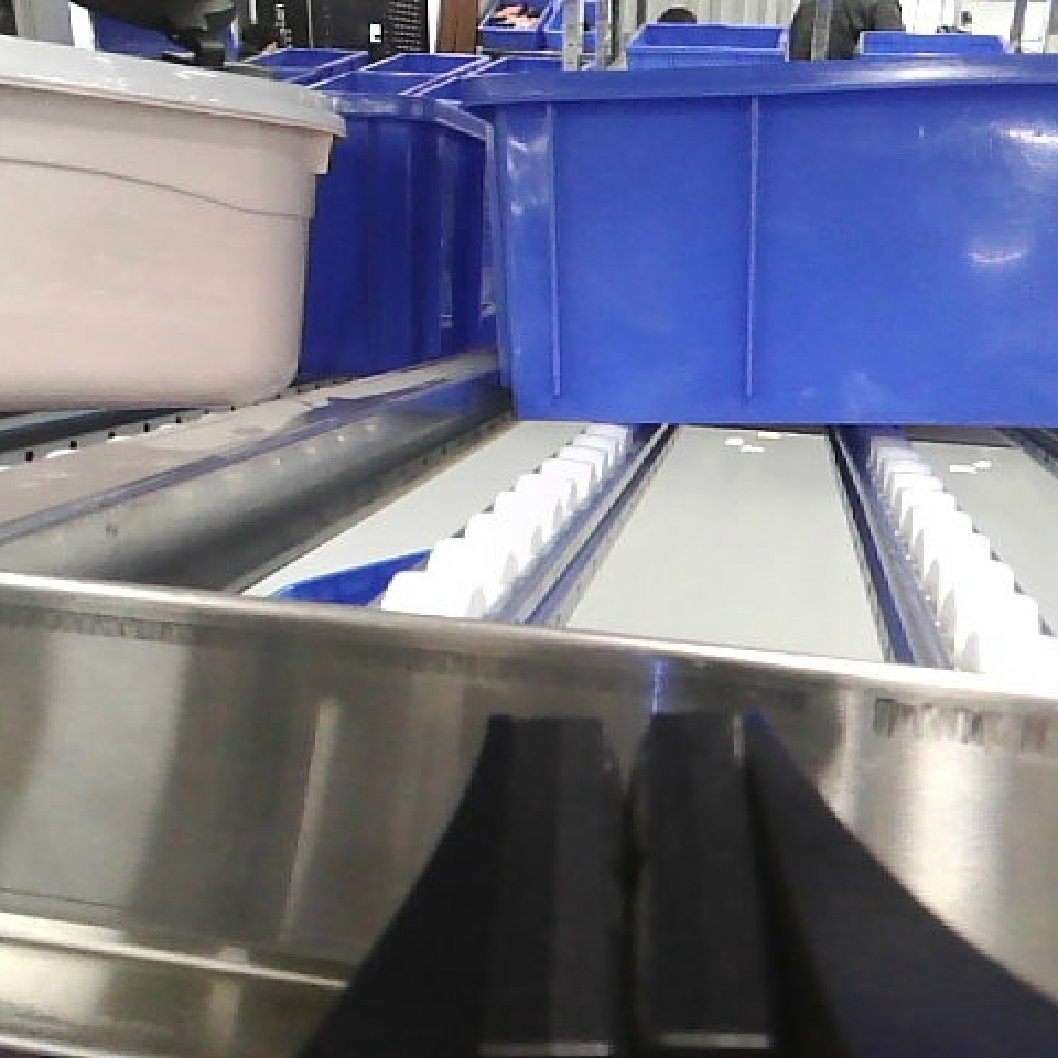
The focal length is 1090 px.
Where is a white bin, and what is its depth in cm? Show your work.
Location: (98, 232)
Endpoints: (126, 58), (126, 406)
Span in the image = 406 - 58 = 348 px
Physical span ≈ 14.7 cm
Depth = focal length * physical span / span in the image = 1090 * 14.7 / 348 = 46.0 cm
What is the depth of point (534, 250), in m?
0.53
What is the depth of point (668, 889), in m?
0.08
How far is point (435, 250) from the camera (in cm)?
66.7
